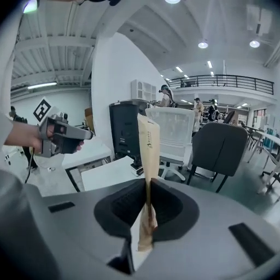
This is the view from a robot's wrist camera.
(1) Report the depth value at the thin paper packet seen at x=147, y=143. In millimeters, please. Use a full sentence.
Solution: The thin paper packet seen at x=147, y=143 lies at roughly 123 mm from the camera.
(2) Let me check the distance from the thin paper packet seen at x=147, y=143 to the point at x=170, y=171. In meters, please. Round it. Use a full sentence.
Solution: Measured in 3D, the distance from the thin paper packet seen at x=147, y=143 to the point at x=170, y=171 is 1.11 m.
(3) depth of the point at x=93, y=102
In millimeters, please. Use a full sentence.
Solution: In camera coordinates, the point at x=93, y=102 has a depth of 1135 mm.
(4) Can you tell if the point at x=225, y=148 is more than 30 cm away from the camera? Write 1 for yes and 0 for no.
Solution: 1
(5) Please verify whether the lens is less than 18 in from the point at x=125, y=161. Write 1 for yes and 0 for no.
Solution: 0
